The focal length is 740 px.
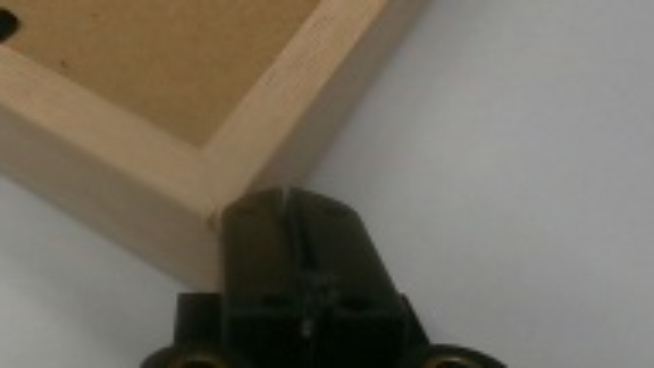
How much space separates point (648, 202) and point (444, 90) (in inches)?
1.67

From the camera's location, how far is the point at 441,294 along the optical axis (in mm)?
128

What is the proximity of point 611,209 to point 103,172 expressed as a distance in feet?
0.311

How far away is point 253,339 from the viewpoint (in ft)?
0.236

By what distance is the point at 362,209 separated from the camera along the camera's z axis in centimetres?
13.5

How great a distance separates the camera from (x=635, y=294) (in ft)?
0.440

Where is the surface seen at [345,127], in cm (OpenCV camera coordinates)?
(0.3, -1.1, 14.5)

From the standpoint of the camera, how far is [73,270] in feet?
0.394

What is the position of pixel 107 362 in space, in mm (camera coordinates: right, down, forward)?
(-35, 28, 113)

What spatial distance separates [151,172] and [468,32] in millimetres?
96

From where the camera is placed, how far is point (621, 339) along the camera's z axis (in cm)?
12.9

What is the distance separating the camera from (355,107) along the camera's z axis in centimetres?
14.8

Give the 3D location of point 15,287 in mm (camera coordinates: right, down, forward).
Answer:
(-52, 17, 117)

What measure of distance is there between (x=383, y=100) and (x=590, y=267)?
0.159 ft

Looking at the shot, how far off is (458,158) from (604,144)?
0.095 ft

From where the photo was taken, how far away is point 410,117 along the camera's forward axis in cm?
14.9

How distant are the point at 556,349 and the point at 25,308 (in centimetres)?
8.7

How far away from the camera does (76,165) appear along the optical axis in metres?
0.093
